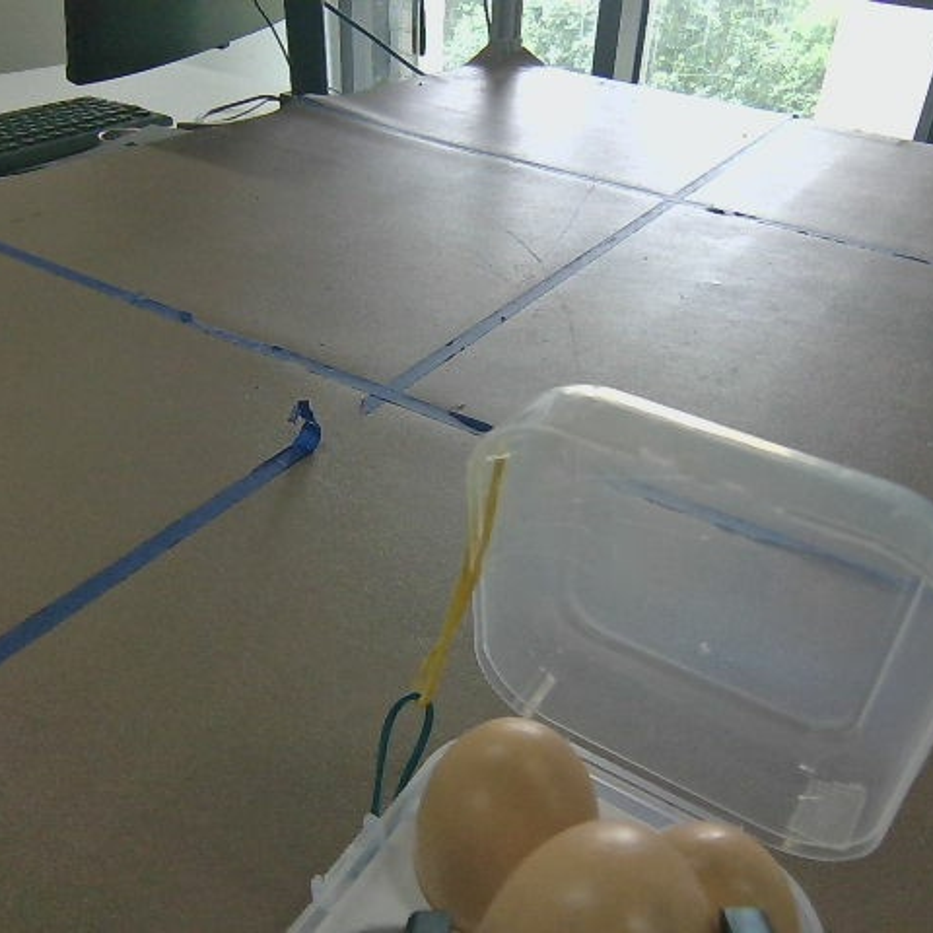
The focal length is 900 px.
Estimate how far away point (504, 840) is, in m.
0.190
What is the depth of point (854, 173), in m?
0.865
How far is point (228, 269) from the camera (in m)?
0.560
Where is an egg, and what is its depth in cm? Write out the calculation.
Pixel: (512, 786)
Endpoints: (418, 877), (566, 742)
Size in the image = √((566 - 418)² + (877 - 742)²) = 200 px
Physical size ≈ 4.4 cm
Depth = focal length · physical size / size in the image = 900 · 4.4 / 200 = 19.8 cm
